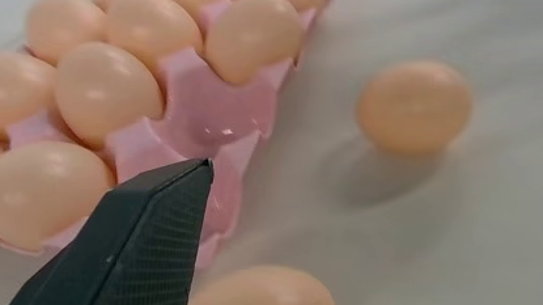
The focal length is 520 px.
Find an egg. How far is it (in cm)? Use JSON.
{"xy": [416, 105], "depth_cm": 20.1}
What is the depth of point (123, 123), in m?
0.196
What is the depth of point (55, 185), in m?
0.182
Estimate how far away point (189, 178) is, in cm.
9.0
